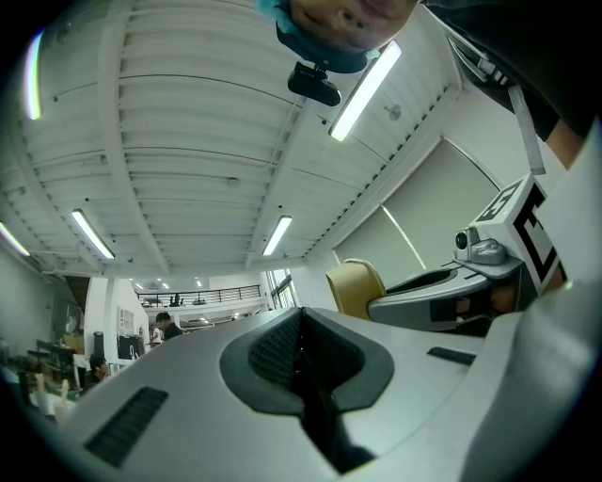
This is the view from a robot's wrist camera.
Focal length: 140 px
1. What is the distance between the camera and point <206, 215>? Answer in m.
around 2.52 metres
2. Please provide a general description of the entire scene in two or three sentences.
The photograph presents a wide, fisheye view of a bright indoor space, with a grey and black gripper in the foreground. A person wearing a teal head covering leans in at the top of the view, while other people and assorted furnishings are visible in the background at the lower left. Further equipment, including a second grey device and a panel with bold black markings, stands on the right.
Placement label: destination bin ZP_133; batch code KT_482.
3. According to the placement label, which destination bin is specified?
The specified destination bin is ZP_133.
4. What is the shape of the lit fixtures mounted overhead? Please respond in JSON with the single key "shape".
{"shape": "long and narrow"}
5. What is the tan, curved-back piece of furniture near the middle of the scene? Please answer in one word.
Chair
